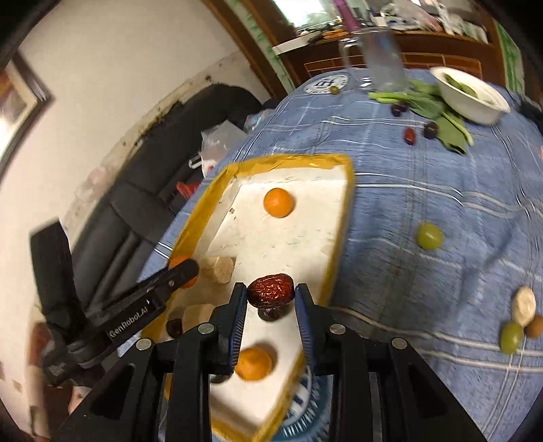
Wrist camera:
(1) I'm trying to tell which is farther from the camera, the red date @ x=270, y=290 or the blue checked tablecloth @ x=441, y=190.
Solution: blue checked tablecloth
(2) I'm trying to tell which is farther from the camera, the surface at x=266, y=125 or the green grape @ x=429, y=236.
Solution: surface at x=266, y=125
(3) I'm trying to tell which is farther from the camera, the surface at x=316, y=273 or the surface at x=221, y=118.
Solution: surface at x=221, y=118
(4) I'm trying to tell which is farther from the camera, the surface at x=205, y=197 or the surface at x=188, y=333.
Solution: surface at x=205, y=197
(5) I'm trying to tell which is farther from the camera, the surface at x=292, y=203 or the surface at x=173, y=161.
Solution: surface at x=173, y=161
(6) Measure the straight-line distance from the red date @ x=270, y=290 to the green grape @ x=429, y=236. Report lengths in centimetres. Just the number.
Solution: 14.0
(7) What is the Euclidean distance between the surface at x=221, y=118 and the blue checked tablecloth @ x=441, y=190, in centimetres? Just the number.
Solution: 116.4
(8) How far is the surface at x=316, y=273 from the surface at x=266, y=125, in centimetres? Just the number.
Solution: 37.0
